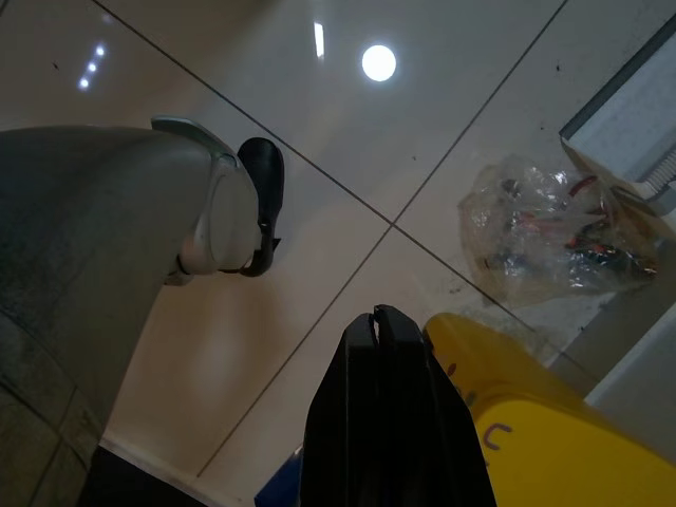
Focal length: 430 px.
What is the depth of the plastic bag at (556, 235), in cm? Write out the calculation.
Real span: about 17.6 cm
Endpoints: (547, 170), (566, 295)
Span in pixels = sqrt((566 - 547)^2 + (295 - 170)^2) = 126 px
Distance from the camera = focal length * real span / span in pixels = 430 * 17.6 / 126 = 60.1 cm
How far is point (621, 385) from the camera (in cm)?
59.6
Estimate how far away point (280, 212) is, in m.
0.636
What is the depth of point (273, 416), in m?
0.704
